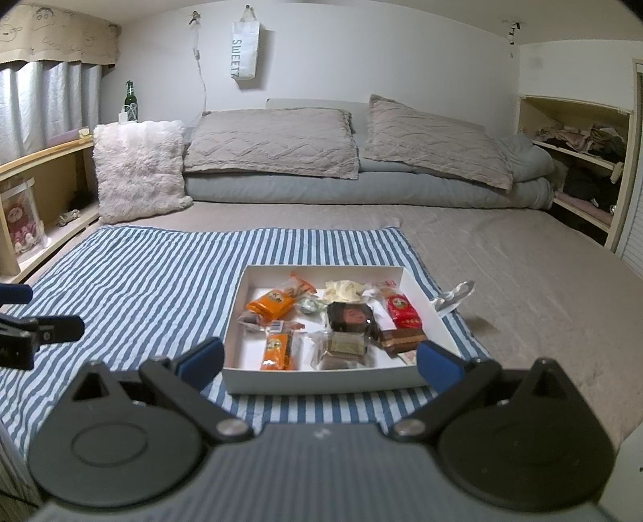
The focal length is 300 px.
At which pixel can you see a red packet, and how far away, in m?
(404, 311), 0.508 m

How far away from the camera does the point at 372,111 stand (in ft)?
4.219

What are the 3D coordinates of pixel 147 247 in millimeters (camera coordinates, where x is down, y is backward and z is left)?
(-67, -723, 484)

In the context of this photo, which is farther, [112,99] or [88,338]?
[112,99]

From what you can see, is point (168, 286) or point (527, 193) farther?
point (527, 193)

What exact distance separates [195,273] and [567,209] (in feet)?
5.230

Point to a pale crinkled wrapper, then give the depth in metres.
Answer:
[342,291], 0.552 metres

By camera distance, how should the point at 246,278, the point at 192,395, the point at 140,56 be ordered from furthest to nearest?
the point at 140,56 > the point at 246,278 > the point at 192,395

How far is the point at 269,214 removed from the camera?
102.4 centimetres

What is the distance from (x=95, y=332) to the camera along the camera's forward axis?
1.366 feet

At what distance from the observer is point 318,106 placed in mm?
1306

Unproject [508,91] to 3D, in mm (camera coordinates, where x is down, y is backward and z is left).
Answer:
(-1056, -1253, -1087)

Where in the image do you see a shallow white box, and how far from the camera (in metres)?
(322,380), 0.353 metres

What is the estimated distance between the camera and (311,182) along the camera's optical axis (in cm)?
113.7

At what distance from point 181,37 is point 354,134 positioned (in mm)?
1058

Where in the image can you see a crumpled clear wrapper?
(456, 297)

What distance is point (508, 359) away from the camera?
0.442 metres

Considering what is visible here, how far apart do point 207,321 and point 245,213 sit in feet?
2.024

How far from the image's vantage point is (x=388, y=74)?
4.082 feet

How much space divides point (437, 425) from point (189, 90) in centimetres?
165.1

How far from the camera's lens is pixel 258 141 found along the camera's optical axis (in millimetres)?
1097
